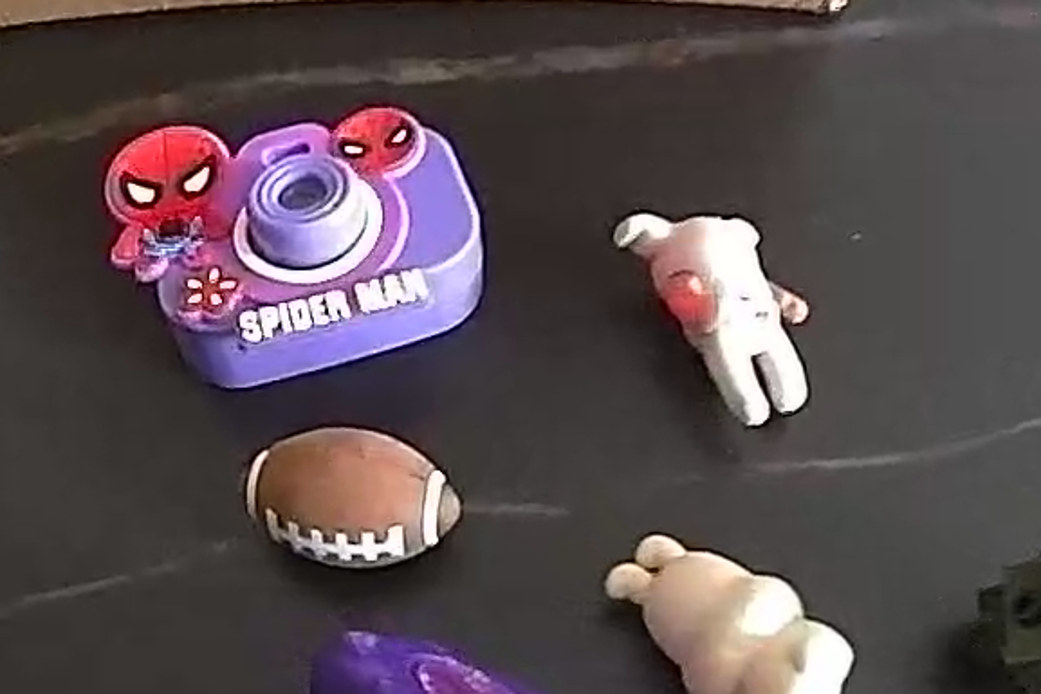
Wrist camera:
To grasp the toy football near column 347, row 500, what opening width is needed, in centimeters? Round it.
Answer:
2
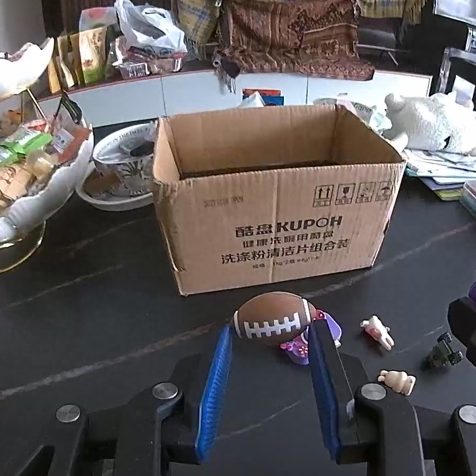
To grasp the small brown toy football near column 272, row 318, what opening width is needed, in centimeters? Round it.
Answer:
2
